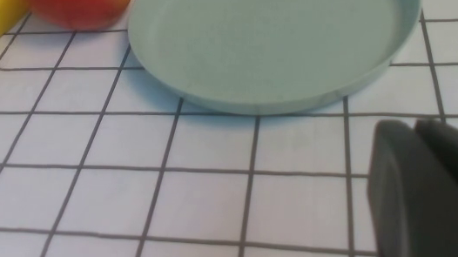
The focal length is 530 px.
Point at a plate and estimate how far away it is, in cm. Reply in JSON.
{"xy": [277, 20], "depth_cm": 36.4}
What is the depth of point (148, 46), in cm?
36.1
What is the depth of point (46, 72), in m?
0.37
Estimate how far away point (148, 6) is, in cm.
38.4
